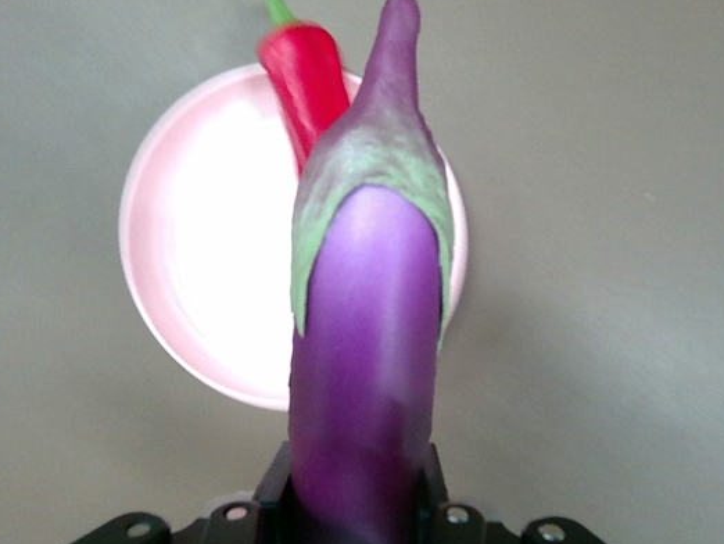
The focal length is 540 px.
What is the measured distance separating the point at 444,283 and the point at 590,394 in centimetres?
26.4

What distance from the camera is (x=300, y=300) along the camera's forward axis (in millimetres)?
113

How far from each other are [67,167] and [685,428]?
0.42 m

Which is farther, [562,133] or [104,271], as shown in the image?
[104,271]

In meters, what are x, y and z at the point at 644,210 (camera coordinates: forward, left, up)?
(0.324, -0.175, 0.038)

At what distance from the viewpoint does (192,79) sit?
1.104 ft

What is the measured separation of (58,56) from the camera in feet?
1.11

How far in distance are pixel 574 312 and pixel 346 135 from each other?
265 millimetres

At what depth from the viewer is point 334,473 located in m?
0.11

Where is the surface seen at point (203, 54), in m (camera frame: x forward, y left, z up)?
(0.335, 0.096, 0.132)

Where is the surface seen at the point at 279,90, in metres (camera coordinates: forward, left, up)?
(0.279, 0.042, 0.092)

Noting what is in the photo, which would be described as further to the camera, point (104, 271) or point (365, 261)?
point (104, 271)

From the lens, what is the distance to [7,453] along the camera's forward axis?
1.167 ft

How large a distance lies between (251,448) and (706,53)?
0.37 m

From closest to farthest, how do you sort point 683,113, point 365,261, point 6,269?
point 365,261
point 683,113
point 6,269

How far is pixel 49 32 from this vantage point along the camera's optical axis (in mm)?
339

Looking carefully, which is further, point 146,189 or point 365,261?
point 146,189

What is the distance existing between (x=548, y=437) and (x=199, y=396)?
0.23 metres

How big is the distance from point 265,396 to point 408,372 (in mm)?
230

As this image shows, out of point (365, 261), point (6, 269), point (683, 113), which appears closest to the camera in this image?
point (365, 261)

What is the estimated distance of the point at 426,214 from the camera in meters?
0.11

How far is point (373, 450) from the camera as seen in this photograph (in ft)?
0.37

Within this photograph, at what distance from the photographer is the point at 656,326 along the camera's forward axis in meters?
0.33
